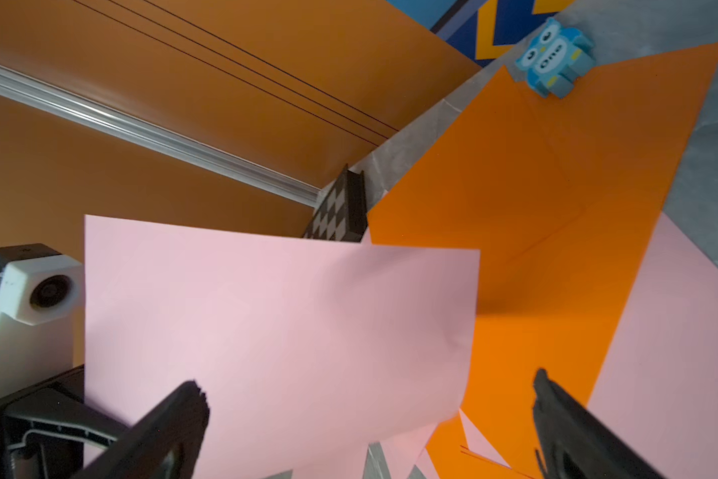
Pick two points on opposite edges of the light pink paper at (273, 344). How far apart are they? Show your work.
True size ~ 14.1 cm
Edge pixels: (261, 478), (283, 237)
Size in the image = sqrt((283 - 261)**2 + (478 - 237)**2) = 242 px
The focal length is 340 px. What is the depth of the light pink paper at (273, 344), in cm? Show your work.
Distance from the camera = focal length * true size / size in the image = 340 * 14.1 / 242 = 19.8 cm
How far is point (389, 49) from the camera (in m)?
0.46
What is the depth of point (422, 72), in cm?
48.3
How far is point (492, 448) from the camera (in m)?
0.26
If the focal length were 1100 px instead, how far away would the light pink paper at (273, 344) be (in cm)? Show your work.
Distance from the camera = focal length * true size / size in the image = 1100 * 14.1 / 242 = 64.1 cm
